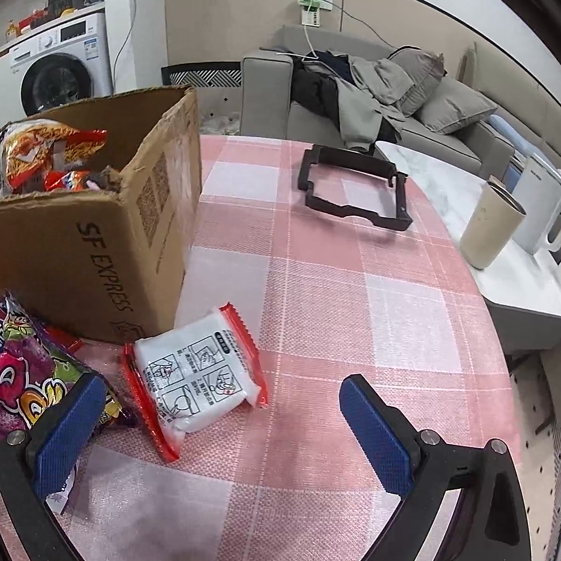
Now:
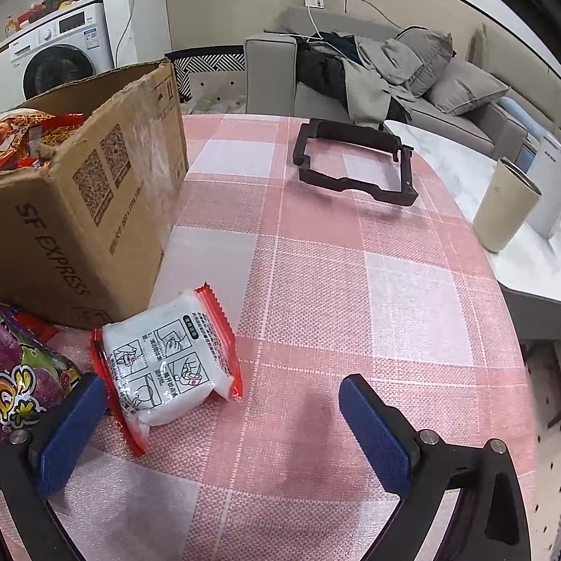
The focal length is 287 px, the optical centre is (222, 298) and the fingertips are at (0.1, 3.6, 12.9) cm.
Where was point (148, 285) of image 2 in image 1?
[174, 302]
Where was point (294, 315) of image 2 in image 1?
[307, 330]
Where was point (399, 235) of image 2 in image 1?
[394, 257]
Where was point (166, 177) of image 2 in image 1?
[189, 200]
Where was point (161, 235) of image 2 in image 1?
[184, 255]
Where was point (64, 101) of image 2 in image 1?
[86, 116]
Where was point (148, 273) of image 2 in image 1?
[175, 290]
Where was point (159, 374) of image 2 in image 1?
[195, 385]
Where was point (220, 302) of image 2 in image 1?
[243, 320]
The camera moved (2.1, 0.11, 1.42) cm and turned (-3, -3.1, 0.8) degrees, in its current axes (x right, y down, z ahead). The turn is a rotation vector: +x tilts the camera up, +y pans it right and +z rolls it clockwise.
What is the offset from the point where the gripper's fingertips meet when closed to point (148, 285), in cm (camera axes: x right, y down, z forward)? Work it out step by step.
Match in image 1: (174, 302)
Lens distortion: small
Corrected for the turn = (174, 302) rotated by (3, 3.1, -0.8) degrees = (190, 288)
Parallax in x = 190 − 148 = 42 px
Pixels from centre = 190 − 222 = -32 px
Depth = (focal length × move right − pixels from centre × move ahead) / parallax = (287 × 2.1 − (-32) × 1.42) / 42 = (602.7 − (-45.44)) / 42 = 648.14 / 42 = 15.4 cm
Right of the camera = (x − centre x) × depth / focal length = (148 − 222) × 15.4 / 287 = -4.0 cm
Down from the camera = (y − centre y) × depth / focal length = (285 − 298) × 15.4 / 287 = -0.7 cm
From the fingertips = (right, down, depth) − fingertips = (-4.0, -0.7, 15.4) − (0.1, 3.6, 12.9) = (-4.1, -4.3, 2.5) cm
Is that point where the fingertips would close? no
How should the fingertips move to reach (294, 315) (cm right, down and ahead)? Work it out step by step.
Match in image 1: (307, 330)
Lens distortion: small
Corrected for the turn = (307, 330) rotated by (3, 3.1, -0.8) degrees = (324, 314)
Parallax in x = 324 − 294 = 30 px
Pixels from centre = 324 − 222 = 102 px
Depth = (focal length × move right − pixels from centre × move ahead) / parallax = (287 × 2.1 − 102 × 1.42) / 30 = (602.7 − 144.84) / 30 = 457.86 / 30 = 15.3 cm
Right of the camera = (x − centre x) × depth / focal length = (294 − 222) × 15.3 / 287 = 3.8 cm
Down from the camera = (y − centre y) × depth / focal length = (315 − 298) × 15.3 / 287 = 0.9 cm
From the fingertips = (right, down, depth) − fingertips = (3.8, 0.9, 15.3) − (0.1, 3.6, 12.9) = (3.7, -2.7, 2.4) cm
Is that point where the fingertips would close? no
